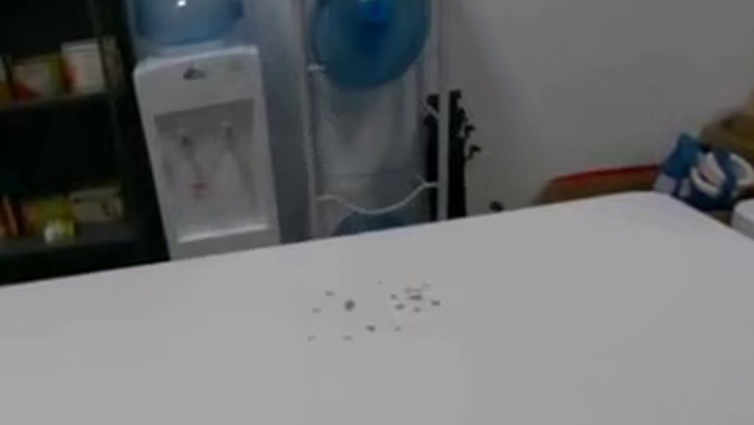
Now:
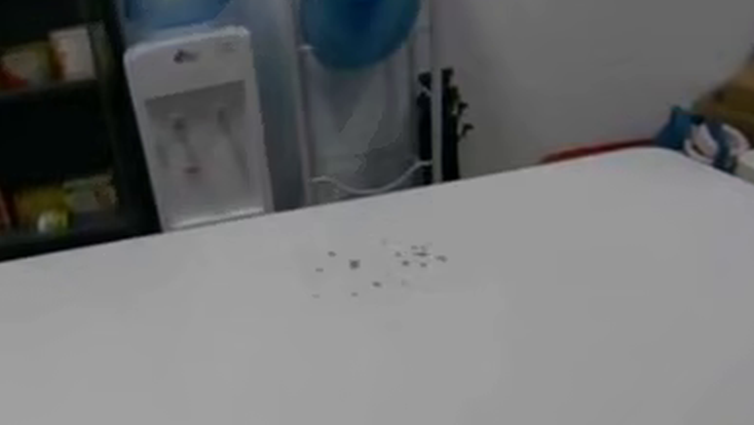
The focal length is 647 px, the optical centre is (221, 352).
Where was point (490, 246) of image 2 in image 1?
[487, 290]
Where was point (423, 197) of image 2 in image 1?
[425, 235]
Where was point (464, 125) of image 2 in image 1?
[471, 147]
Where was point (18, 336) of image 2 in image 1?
[19, 365]
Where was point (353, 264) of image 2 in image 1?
[352, 303]
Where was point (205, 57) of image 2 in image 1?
[214, 75]
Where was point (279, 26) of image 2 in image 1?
[289, 45]
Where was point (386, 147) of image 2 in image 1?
[393, 166]
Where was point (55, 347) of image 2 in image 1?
[55, 380]
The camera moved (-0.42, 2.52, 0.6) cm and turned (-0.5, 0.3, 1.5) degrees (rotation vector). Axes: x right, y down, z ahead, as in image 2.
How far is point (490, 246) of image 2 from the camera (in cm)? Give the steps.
In image 1: (487, 290)
Lens distortion: small
Corrected for the turn = (487, 290) rotated by (0.5, -0.3, -1.5) degrees = (482, 278)
Disparity in y = 278 − 246 = 32 px
Pixels from centre = 278 − 352 = -74 px
Depth = (focal length × move down − pixels from centre × move ahead) / disparity = (647 × 2.52 − (-74) × 0.6) / 32 = (1630.44 − (-44.4)) / 32 = 1674.84 / 32 = 52.3 cm
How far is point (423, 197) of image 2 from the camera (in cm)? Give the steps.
In image 1: (425, 235)
Lens distortion: small
Corrected for the turn = (425, 235) rotated by (0.5, -0.3, -1.5) degrees = (418, 224)
Disparity in y = 224 − 197 = 27 px
Pixels from centre = 224 − 352 = -128 px
Depth = (focal length × move down − pixels from centre × move ahead) / disparity = (647 × 2.52 − (-128) × 0.6) / 27 = (1630.44 − (-76.8)) / 27 = 1707.24 / 27 = 63.2 cm
